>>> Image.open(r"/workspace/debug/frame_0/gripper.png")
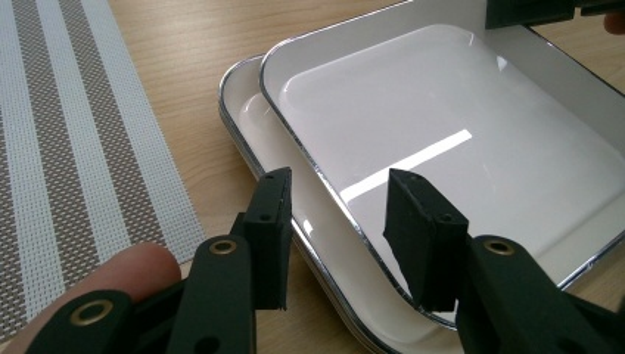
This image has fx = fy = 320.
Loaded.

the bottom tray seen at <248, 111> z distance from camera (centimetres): 17
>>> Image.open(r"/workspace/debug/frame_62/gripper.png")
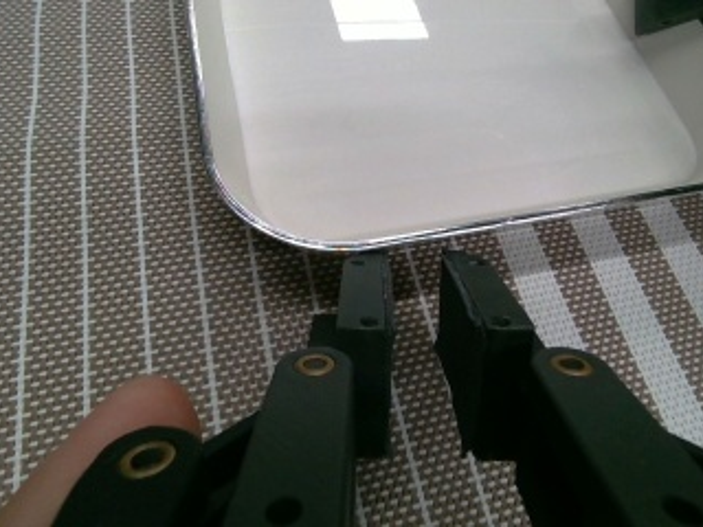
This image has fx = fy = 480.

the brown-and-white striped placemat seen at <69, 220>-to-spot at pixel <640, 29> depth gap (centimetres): 4
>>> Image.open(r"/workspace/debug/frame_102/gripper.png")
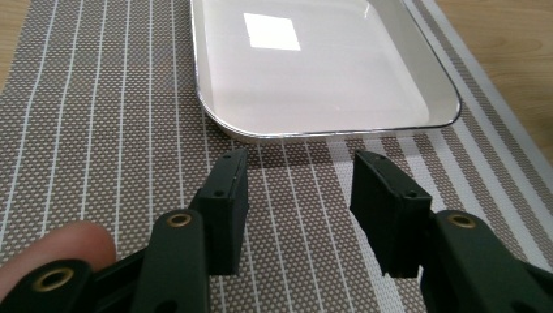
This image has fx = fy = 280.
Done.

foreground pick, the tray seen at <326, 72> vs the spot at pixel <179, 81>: spot at pixel <179, 81>
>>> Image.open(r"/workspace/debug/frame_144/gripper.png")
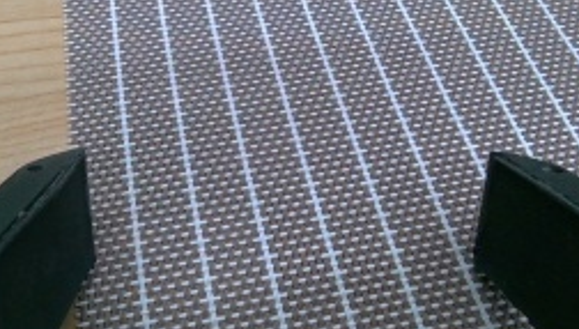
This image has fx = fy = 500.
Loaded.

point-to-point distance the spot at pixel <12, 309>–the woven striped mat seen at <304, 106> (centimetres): 8
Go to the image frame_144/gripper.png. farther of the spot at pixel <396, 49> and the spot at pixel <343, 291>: spot at pixel <396, 49>
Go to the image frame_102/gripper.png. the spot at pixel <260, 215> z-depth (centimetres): 13
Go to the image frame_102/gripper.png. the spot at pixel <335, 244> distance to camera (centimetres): 13
